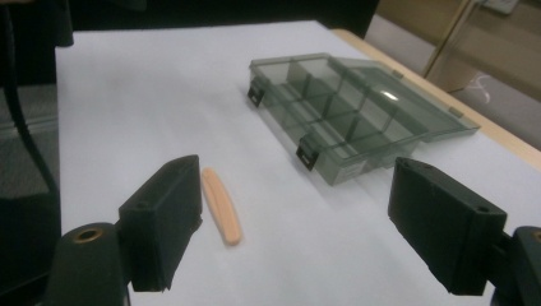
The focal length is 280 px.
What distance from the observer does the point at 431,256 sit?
0.256ft

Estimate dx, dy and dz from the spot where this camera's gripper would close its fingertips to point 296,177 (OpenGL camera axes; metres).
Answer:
(0.018, -0.019, -0.171)

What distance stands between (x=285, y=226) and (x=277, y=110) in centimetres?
14.6

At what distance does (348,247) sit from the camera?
23.4 cm

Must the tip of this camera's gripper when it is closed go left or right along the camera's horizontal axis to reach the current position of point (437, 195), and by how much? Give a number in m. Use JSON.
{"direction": "right", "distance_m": 0.037}

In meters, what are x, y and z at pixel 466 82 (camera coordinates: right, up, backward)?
(1.360, 0.490, -1.906)

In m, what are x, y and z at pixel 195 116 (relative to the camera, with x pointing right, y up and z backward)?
(-0.088, 0.043, -0.330)

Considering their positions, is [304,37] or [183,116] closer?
[183,116]

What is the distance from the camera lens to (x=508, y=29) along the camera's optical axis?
1.259 metres

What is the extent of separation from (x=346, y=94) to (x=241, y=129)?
0.559 ft

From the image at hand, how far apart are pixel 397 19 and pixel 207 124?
187.1 centimetres

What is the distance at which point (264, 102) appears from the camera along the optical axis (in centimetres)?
35.3

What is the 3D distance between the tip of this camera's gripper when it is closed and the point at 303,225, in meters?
0.145

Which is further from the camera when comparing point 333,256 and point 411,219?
point 333,256

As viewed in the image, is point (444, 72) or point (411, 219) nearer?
point (411, 219)

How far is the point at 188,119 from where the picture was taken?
0.325 m

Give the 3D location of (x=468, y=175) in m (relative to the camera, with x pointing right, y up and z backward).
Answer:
(0.234, -0.026, -0.324)

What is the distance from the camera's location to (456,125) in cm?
38.4

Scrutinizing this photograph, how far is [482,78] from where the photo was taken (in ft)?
6.875

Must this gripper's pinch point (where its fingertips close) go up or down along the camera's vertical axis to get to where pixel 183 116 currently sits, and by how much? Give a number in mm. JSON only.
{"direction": "up", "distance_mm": 49}

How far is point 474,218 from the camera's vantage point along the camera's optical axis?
0.065m

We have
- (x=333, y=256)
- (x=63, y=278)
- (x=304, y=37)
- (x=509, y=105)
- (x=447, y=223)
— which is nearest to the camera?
(x=63, y=278)

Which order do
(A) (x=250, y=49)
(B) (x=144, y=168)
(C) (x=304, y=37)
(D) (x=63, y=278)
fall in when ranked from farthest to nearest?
(C) (x=304, y=37)
(A) (x=250, y=49)
(B) (x=144, y=168)
(D) (x=63, y=278)

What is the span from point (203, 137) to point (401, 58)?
239.4 centimetres

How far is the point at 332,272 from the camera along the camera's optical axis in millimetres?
217

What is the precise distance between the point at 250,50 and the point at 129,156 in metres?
0.294
